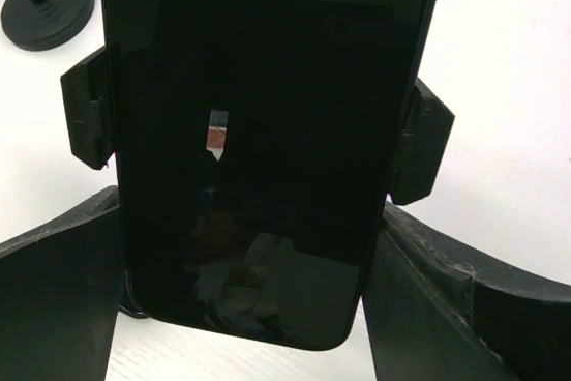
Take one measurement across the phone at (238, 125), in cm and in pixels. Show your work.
True size ≈ 6.7 cm
Edges: (113, 125), (400, 125)
Size in pixels = 400 − 113 = 287 px
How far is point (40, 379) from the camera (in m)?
0.081
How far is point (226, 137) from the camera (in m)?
0.106
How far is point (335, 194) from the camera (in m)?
0.108
